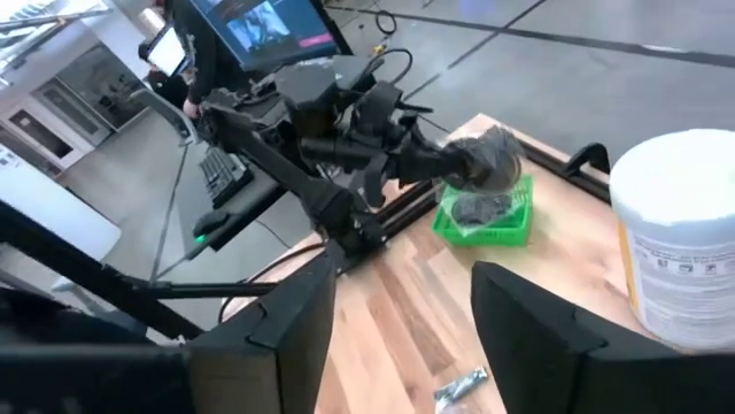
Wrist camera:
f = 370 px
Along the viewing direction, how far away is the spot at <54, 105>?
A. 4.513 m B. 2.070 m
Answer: A
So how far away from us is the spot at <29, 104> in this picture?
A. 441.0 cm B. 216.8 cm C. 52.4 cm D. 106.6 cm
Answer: A
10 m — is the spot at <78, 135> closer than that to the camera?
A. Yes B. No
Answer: A
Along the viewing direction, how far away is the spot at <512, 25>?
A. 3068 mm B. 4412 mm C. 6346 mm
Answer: A
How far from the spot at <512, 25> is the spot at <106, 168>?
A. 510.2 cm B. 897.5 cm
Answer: A
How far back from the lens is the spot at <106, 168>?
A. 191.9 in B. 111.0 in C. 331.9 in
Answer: A
